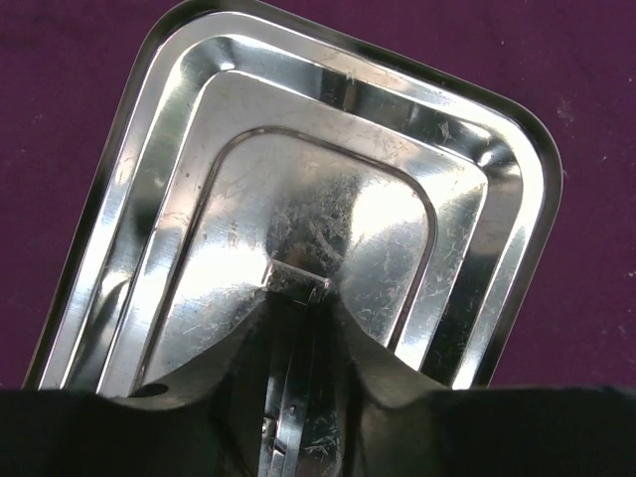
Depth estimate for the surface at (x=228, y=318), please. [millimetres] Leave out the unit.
153
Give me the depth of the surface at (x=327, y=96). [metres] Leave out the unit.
0.148
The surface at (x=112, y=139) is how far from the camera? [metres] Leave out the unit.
0.148
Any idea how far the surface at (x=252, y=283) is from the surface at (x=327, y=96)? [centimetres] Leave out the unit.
7.8
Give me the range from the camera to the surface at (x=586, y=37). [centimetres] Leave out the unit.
14.8
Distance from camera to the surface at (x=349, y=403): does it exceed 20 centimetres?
No.
